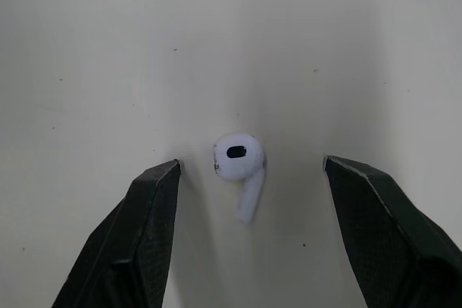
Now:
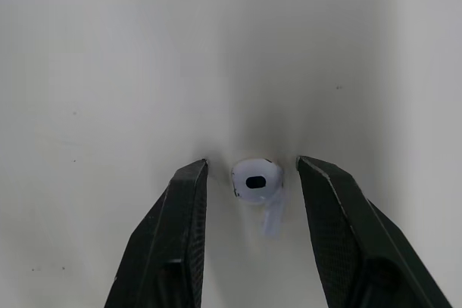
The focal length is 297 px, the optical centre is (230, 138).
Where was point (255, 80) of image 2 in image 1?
[242, 62]
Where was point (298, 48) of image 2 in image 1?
[283, 33]
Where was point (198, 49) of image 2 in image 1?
[190, 30]
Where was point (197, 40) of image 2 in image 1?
[189, 22]
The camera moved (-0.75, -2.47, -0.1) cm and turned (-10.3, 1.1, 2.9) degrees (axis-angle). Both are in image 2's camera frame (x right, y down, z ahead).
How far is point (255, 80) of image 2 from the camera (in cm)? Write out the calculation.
In image 1: (242, 62)
Lens distortion: small
Corrected for the turn = (242, 62) rotated by (10.3, -1.1, -2.9) degrees = (231, 1)
Disparity in y = 1 - 80 = -79 px
Pixels from centre = 1 - 138 = -137 px
Depth = (focal length · move down - pixels from centre · move ahead) / disparity = (297 · (-2.47) - (-137) · (-0.1)) / (-79) = (-733.59 - 13.7) / (-79) = -747.29 / (-79) = 9.5 cm
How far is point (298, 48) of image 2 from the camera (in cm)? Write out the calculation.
In image 1: (283, 33)
Lens distortion: small
Corrected for the turn = (283, 33) rotated by (10.3, -1.1, -2.9) degrees = (274, -34)
Disparity in y = -34 - 48 = -82 px
Pixels from centre = -34 - 138 = -172 px
Depth = (focal length · move down - pixels from centre · move ahead) / disparity = (297 · (-2.47) - (-172) · (-0.1)) / (-82) = (-733.59 - 17.2) / (-82) = -750.79 / (-82) = 9.2 cm
